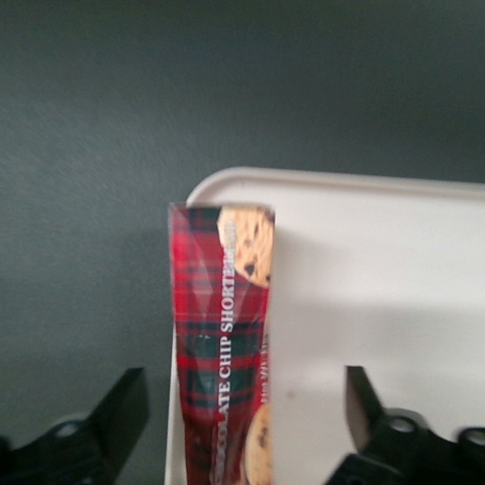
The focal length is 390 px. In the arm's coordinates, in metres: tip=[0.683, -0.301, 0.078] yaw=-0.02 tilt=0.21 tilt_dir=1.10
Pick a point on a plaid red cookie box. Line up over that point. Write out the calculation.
Plaid red cookie box: pixel (219, 334)
Where the gripper would land: (242, 373)
Offset right in the picture ~ -0.008 m
Offset up in the picture ~ 0.021 m
Picture right, in the arm's axes = (cos(yaw), sin(yaw)) = (cos(-0.02), sin(-0.02)) = (1.000, -0.020)
Picture up, in the arm's axes = (-sin(yaw), cos(yaw)) = (0.020, 1.000)
Move = offset right * picture right + offset up * picture up = -0.008 * (1.000, -0.020) + 0.021 * (0.020, 1.000) = (-0.008, 0.021) m
Target = tip + move = (0.683, -0.301) + (-0.008, 0.021) = (0.675, -0.280) m
Distance to move = sqrt((-0.008)**2 + 0.021**2) = 0.022 m
Lined up to begin with (within 0.02 m)? 0.022 >= 0.02, so no
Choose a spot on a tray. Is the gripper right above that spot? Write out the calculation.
Tray: pixel (431, 284)
Where the gripper would land: (242, 373)
Offset right in the picture ~ 0.120 m
Offset up in the picture ~ 0.029 m
Picture right, in the arm's axes = (cos(yaw), sin(yaw)) = (cos(-0.02), sin(-0.02)) = (1.000, -0.020)
Picture up, in the arm's axes = (-sin(yaw), cos(yaw)) = (0.020, 1.000)
Move = offset right * picture right + offset up * picture up = 0.120 * (1.000, -0.020) + 0.029 * (0.020, 1.000) = (0.121, 0.027) m
Target = tip + move = (0.683, -0.301) + (0.121, 0.027) = (0.804, -0.274) m
Distance to move = sqrt(0.121**2 + 0.027**2) = 0.124 m
Lined up (within 0.02 m)? 0.124 >= 0.02, so no
